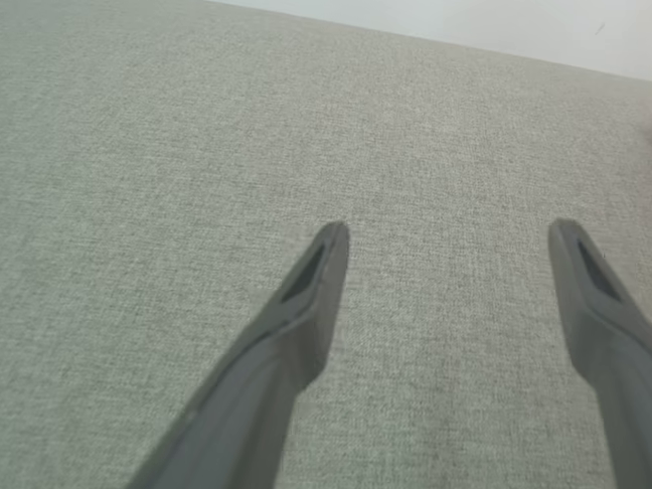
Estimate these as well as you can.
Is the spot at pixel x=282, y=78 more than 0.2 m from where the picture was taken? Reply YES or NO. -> YES
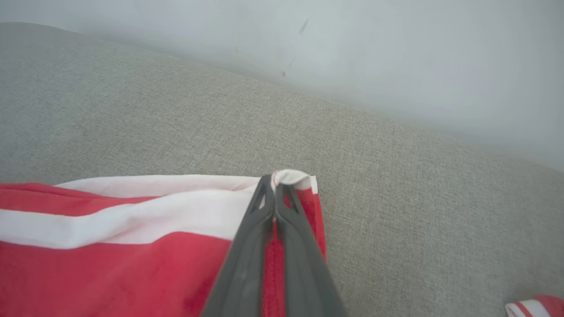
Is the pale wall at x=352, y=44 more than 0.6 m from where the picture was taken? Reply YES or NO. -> NO
